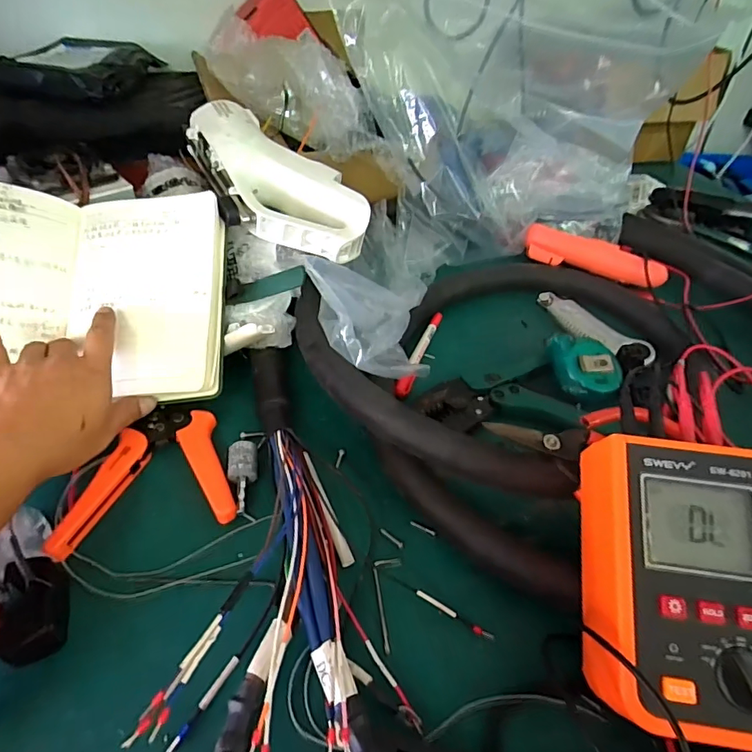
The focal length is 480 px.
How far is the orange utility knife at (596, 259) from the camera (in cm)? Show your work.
Edge pixels: (525, 239), (668, 278)
Actual span across the view: about 18.2 cm
Span in the image = sqrt((668 - 525)^2 + (278 - 239)^2) = 148 px
Distance from the camera = focal length * actual span / span in the image = 480 * 18.2 / 148 = 59.0 cm
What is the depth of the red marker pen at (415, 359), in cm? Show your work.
Edge pixels: (435, 313), (398, 398)
Actual span across the view: about 10.0 cm
Span in the image = sqrt((435 - 398)^2 + (398 - 313)^2) = 93 px
Distance from the camera = focal length * actual span / span in the image = 480 * 10.0 / 93 = 51.6 cm
